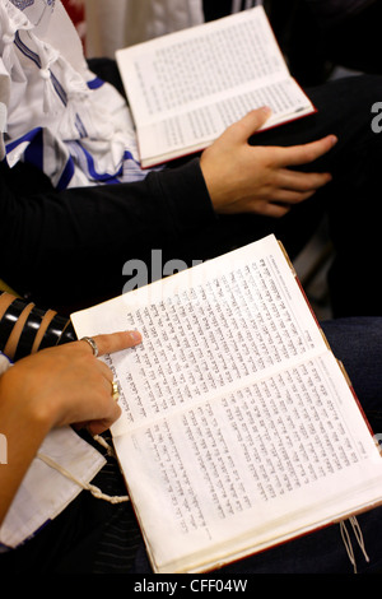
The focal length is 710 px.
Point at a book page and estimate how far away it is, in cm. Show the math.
Location: (218, 119)
Edges: (139, 145), (301, 91)
Apparent span = √((301 - 139)² + (145 - 91)²) = 171 px
Physical span ≈ 20.8 cm
Distance from the camera = focal length × physical span / apparent span = 710 × 20.8 / 171 = 86.4 cm
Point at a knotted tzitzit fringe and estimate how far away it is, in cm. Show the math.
Location: (87, 484)
Edges: (38, 453), (129, 500)
Apparent span = √((129 - 38)² + (500 - 453)²) = 102 px
Physical span ≈ 9.7 cm
Distance from the camera = focal length × physical span / apparent span = 710 × 9.7 / 102 = 67.5 cm
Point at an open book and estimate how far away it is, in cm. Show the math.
Location: (205, 83)
Edges: (131, 108), (284, 60)
Apparent span = √((284 - 131)² + (108 - 60)²) = 160 px
Physical span ≈ 20.0 cm
Distance from the camera = focal length × physical span / apparent span = 710 × 20.0 / 160 = 88.8 cm
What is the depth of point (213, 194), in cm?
82.4
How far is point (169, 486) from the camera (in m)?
0.673
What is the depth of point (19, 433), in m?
0.626
